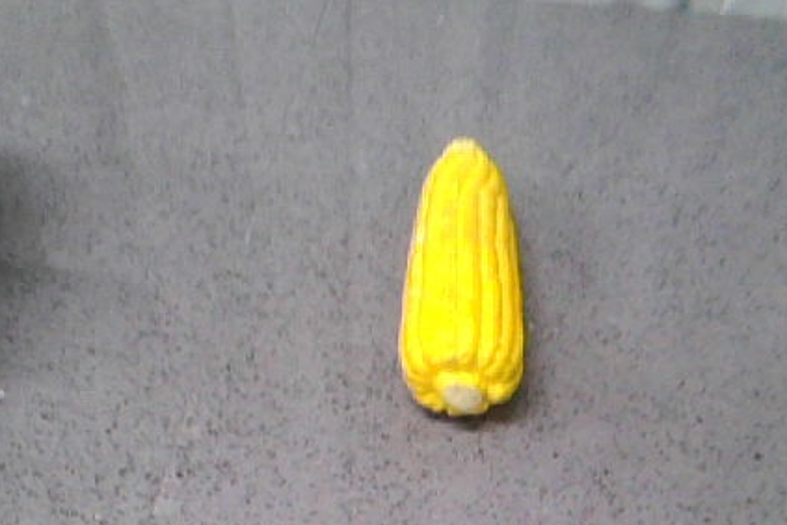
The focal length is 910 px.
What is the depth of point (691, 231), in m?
0.483
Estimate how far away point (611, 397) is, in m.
0.401
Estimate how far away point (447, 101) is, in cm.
56.4
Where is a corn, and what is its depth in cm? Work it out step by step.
Position in the image: (462, 334)
Edges: (406, 277), (518, 277)
Size in the image = 518 − 406 = 112 px
Real size ≈ 4.8 cm
Depth = focal length × real size / size in the image = 910 × 4.8 / 112 = 39.0 cm
